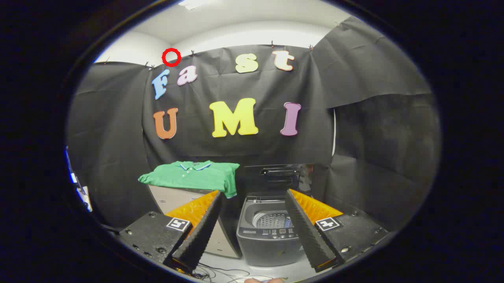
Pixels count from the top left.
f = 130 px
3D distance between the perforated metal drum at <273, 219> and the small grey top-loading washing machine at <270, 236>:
17.7 cm
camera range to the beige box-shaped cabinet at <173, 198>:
39.3 cm
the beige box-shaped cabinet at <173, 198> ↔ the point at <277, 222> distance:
50.1 cm
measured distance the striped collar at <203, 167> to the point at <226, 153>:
41.5 cm
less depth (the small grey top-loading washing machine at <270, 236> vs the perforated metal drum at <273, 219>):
the small grey top-loading washing machine
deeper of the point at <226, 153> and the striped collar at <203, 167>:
the point at <226, 153>
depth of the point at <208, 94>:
88.4 cm
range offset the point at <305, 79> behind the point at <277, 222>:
31.8 cm
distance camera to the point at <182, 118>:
93.9 cm
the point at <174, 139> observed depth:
98.0 cm
